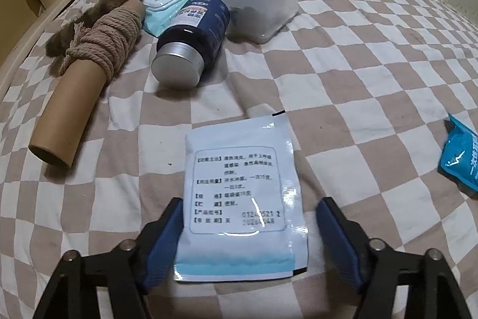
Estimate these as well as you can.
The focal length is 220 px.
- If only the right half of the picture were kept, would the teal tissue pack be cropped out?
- Yes.
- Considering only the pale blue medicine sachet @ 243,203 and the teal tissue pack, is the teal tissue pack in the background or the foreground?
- The background.
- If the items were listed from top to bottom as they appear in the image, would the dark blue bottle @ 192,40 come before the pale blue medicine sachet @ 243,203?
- Yes.
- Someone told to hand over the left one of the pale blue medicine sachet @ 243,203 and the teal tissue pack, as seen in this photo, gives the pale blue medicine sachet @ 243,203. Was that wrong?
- Yes.
